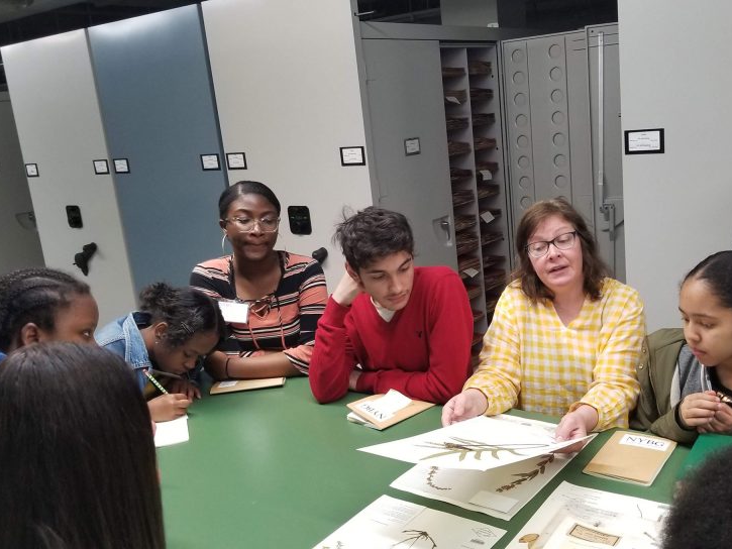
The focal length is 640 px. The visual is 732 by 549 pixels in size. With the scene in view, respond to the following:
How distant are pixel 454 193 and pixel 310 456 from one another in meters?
2.34

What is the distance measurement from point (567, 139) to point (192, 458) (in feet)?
8.61

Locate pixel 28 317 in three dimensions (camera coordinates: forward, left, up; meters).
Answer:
(1.55, 0.82, -0.10)

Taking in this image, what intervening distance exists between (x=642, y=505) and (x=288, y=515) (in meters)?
0.67

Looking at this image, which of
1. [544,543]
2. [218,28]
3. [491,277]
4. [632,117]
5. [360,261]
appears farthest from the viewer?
[491,277]

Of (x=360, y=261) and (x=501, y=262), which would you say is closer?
(x=360, y=261)

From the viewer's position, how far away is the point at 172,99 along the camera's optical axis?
333cm

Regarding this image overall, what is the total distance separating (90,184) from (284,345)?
2.37 meters

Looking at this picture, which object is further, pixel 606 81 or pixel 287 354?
pixel 606 81

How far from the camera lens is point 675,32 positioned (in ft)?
7.58

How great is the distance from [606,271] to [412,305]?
54 centimetres

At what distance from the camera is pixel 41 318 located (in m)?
1.55

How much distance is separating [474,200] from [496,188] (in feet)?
0.87

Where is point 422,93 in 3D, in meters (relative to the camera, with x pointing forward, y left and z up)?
(3.11, -0.28, 0.89)

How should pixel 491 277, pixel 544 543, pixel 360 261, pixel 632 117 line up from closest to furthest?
1. pixel 544 543
2. pixel 360 261
3. pixel 632 117
4. pixel 491 277

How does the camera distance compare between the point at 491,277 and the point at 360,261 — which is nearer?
the point at 360,261

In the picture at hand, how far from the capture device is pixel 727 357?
1.41 meters

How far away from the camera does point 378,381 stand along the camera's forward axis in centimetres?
183

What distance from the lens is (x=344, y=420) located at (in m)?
1.67

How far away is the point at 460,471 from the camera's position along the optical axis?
1.33 m

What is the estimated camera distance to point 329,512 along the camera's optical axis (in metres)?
1.25

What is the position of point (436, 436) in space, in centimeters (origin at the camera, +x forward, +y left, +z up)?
(126, -14, -32)

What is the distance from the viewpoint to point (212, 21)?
3.07m
